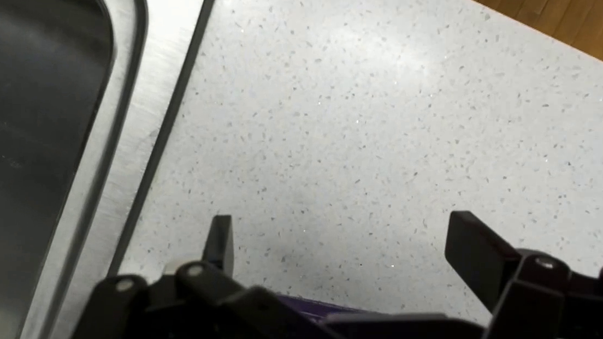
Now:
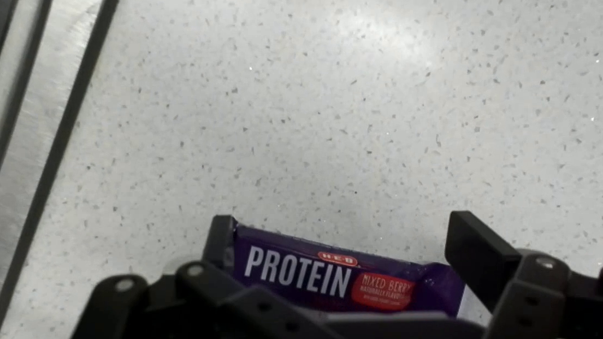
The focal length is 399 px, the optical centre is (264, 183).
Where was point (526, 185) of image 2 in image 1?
hidden
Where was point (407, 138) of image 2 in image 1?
[400, 222]
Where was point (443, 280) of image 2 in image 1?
hidden
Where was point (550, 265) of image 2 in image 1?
on the gripper
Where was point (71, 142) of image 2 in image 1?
[135, 232]
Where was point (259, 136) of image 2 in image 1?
[284, 223]
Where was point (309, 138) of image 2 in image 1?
[323, 224]
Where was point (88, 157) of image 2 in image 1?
[149, 243]
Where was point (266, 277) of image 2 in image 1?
hidden
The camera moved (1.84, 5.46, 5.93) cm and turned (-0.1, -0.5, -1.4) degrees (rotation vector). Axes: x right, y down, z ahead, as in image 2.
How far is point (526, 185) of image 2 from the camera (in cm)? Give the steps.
In image 1: hidden, so can't triangulate
Estimated depth: about 22.6 cm
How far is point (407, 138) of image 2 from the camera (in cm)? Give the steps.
In image 1: (400, 222)
Lens distortion: small
Without the rotation = (400, 222) rotated by (0.1, 0.5, 1.4) degrees = (403, 225)
Shift in y = 225 - 138 = 87 px
Pixels from centre = 225 - 183 = 42 px
Depth = (focal length * move down - pixels from centre * move ahead) / shift = (399 * 5.46 - 42 * 5.93) / 87 = (2178.54 - 249.06) / 87 = 1929.48 / 87 = 22.2 cm
